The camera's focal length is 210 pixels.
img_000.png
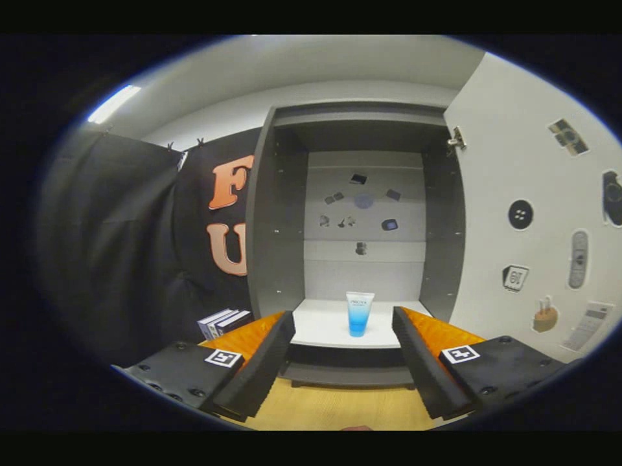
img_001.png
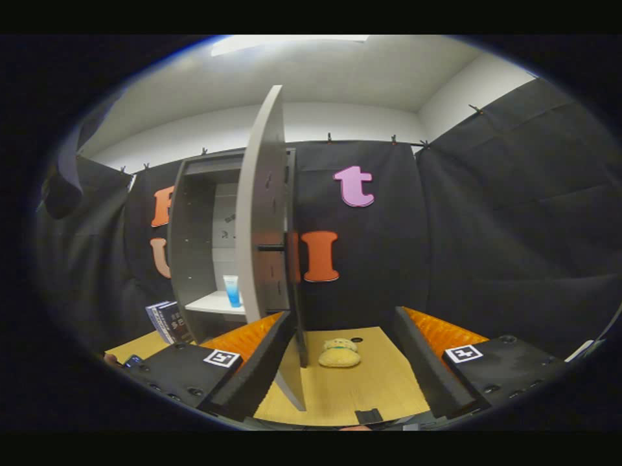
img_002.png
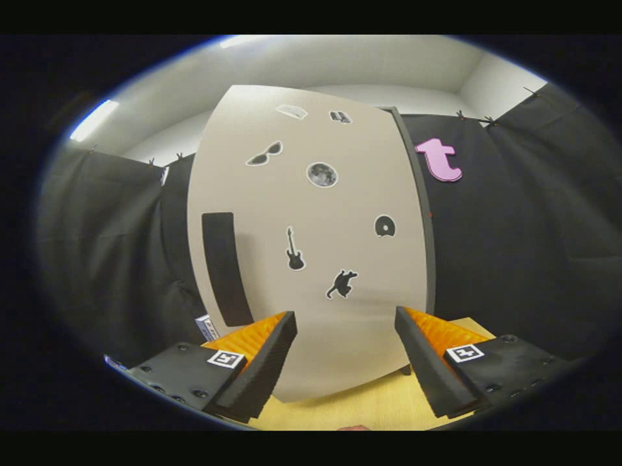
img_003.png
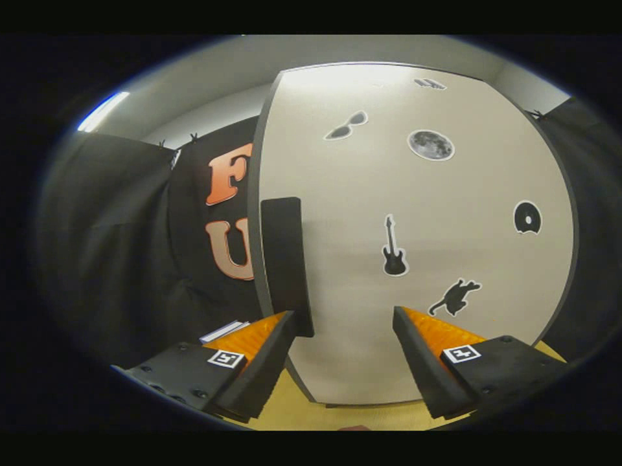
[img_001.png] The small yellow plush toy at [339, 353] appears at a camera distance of 25.9 inches.
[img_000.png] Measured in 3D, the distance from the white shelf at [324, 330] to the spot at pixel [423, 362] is 15.0 inches.
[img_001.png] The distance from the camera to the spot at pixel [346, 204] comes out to 42.4 inches.
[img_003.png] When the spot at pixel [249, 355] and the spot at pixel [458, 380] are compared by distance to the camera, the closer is the spot at pixel [458, 380].
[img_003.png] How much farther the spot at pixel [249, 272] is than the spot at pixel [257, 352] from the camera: 23.4 inches.
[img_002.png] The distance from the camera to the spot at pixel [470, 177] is 29.0 inches.
